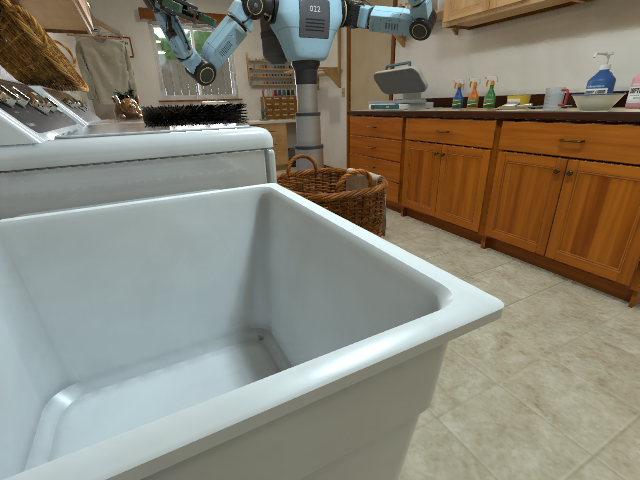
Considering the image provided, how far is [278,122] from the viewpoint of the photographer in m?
4.98

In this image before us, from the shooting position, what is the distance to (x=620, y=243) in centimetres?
159.9

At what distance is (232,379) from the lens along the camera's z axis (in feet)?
2.22

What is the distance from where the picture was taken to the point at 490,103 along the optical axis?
8.184 ft

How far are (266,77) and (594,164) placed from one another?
4.75 m

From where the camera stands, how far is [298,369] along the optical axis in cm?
22.3

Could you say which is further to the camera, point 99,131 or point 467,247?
point 467,247

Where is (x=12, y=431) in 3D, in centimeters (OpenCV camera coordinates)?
(-45.6, 28.4, 49.5)

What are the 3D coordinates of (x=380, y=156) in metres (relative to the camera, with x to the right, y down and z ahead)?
(0.558, -0.771, 3.079)

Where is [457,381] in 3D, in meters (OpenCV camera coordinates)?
(0.513, 0.528, 1.244)

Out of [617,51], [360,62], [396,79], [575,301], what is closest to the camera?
[575,301]

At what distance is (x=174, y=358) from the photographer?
0.73 meters

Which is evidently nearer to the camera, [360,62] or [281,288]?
[281,288]

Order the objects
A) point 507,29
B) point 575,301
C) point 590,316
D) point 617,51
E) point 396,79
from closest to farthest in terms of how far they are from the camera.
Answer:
point 590,316 → point 575,301 → point 617,51 → point 507,29 → point 396,79

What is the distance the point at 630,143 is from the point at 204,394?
195.4cm

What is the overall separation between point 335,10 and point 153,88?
4189 mm

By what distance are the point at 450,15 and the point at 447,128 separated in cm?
87.9

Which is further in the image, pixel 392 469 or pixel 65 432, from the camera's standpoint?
pixel 65 432

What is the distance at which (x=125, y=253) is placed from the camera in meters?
0.64

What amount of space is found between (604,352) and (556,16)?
6.846 feet

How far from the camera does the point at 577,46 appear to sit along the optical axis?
2.08 metres

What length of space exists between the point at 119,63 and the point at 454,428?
14.277ft

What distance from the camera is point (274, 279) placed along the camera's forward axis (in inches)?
28.93
